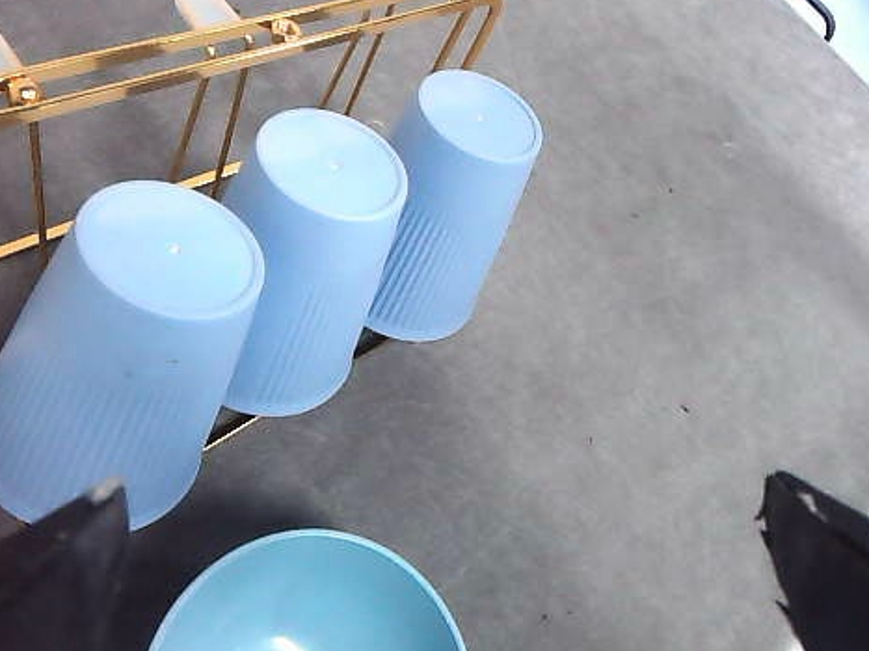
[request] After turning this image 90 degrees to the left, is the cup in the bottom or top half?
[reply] bottom
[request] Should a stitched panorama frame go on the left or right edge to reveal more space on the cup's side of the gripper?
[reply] left
